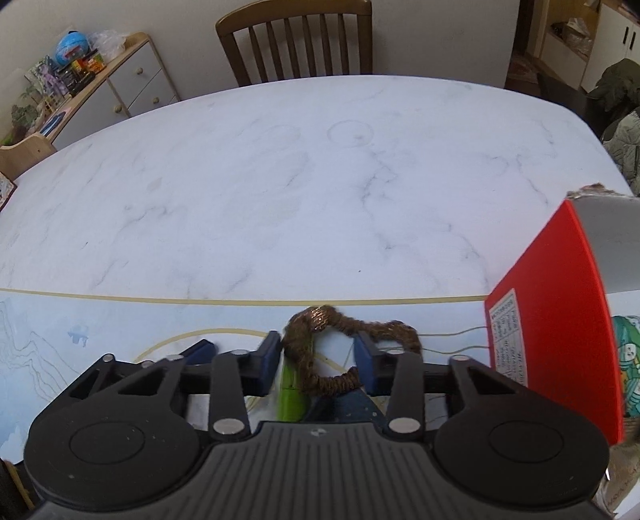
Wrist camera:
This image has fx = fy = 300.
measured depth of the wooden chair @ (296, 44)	29 inches.
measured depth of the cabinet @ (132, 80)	27 inches.
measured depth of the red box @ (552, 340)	4 inches.
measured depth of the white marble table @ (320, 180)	10 inches.
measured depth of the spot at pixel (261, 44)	29 inches.
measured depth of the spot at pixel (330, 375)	7 inches.
